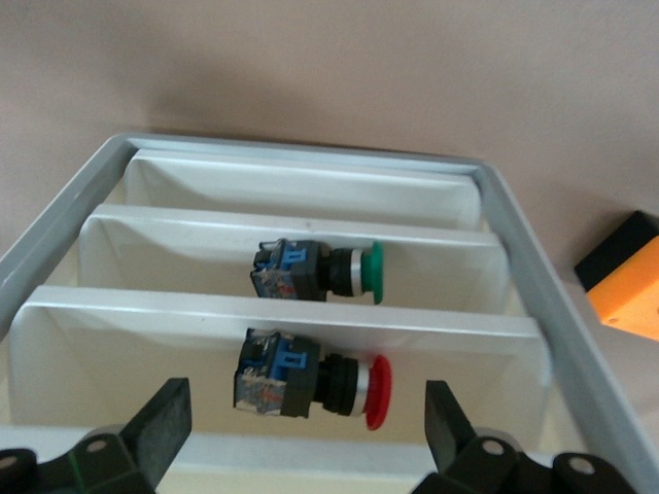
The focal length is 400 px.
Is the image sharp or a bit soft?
A bit soft
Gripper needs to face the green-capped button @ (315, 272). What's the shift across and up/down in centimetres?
Go 0.0 centimeters right and 4.4 centimeters up.
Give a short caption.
Two push buttons in a divided tray
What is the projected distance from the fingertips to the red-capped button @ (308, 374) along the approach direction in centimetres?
Something like 3.1 centimeters.
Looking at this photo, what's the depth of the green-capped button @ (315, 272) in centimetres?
23.4 centimeters, roughly.
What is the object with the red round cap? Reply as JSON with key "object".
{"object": "push button"}
